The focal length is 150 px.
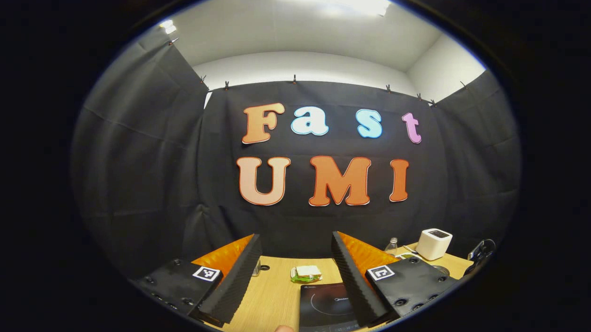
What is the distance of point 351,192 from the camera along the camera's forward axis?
0.797 meters

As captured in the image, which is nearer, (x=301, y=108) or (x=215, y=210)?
(x=215, y=210)

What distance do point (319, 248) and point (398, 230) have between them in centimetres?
54.4

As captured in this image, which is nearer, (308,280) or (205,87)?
(308,280)

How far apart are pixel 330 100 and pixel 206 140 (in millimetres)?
892

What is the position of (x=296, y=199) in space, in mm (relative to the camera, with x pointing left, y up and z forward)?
(-4, -211, 813)

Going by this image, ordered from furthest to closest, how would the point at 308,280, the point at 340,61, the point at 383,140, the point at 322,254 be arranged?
the point at 340,61
the point at 383,140
the point at 322,254
the point at 308,280

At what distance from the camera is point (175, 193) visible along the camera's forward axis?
1.880 feet

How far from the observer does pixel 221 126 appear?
2.996ft

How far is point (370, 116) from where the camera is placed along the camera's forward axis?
0.879 metres

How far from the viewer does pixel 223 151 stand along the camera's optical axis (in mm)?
888

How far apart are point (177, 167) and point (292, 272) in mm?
837

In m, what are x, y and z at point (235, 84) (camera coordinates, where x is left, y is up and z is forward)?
(0.557, 0.872, 1.134)

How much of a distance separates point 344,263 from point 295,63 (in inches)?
68.77

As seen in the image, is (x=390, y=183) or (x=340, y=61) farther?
(x=340, y=61)

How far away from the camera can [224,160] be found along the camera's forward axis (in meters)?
0.878

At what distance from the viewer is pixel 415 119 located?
2.797ft

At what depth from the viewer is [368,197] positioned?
78.9cm

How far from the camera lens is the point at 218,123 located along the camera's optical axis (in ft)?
2.986

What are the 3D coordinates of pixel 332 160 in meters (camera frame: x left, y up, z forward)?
(-0.209, 0.038, 0.832)

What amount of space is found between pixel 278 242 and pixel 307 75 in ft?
5.134

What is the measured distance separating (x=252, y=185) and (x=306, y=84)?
35.02 inches

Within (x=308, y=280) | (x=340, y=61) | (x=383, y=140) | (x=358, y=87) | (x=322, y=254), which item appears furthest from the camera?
(x=340, y=61)
